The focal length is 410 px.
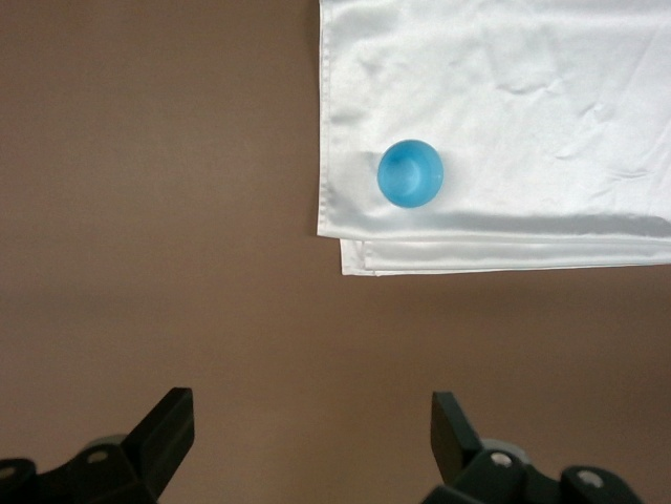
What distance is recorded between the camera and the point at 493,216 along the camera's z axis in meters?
0.538

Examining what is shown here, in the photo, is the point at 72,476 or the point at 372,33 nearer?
the point at 72,476

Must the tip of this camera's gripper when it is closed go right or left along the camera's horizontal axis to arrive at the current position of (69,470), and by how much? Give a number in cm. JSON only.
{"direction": "left", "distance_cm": 5.6}

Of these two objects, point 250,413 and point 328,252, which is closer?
point 328,252

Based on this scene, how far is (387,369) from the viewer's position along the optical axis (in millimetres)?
579

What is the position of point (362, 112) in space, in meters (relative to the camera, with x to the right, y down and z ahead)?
(0.030, -0.186, 0.524)

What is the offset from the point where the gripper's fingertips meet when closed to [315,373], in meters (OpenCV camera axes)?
(-0.024, 0.105, 0.417)

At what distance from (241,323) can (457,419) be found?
0.479 m

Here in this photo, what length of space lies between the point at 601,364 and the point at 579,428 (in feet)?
0.333

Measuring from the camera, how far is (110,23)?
0.514m

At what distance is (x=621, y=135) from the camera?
52.3 centimetres

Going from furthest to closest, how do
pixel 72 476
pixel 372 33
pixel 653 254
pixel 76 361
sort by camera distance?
pixel 76 361, pixel 653 254, pixel 372 33, pixel 72 476

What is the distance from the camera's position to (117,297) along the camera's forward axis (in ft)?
1.863

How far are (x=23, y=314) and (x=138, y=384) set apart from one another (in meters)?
0.190

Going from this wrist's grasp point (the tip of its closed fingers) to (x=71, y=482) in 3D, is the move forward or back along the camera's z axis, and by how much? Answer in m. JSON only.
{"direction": "back", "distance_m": 0.068}

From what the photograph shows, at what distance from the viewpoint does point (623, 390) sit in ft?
1.900

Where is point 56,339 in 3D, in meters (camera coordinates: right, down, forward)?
(-0.406, 0.119, 0.578)

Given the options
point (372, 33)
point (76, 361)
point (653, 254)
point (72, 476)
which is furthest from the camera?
point (76, 361)

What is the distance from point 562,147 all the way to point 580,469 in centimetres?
52.4

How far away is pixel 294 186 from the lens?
542 millimetres

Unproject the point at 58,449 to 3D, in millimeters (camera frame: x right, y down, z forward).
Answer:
(-421, 290, 605)

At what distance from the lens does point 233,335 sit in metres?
0.574

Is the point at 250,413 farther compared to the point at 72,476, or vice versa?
the point at 250,413

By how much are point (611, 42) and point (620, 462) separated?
585 millimetres

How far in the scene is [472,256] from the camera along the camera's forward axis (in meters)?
0.546

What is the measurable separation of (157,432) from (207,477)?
1.906 feet

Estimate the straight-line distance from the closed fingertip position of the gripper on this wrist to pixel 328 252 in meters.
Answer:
0.397
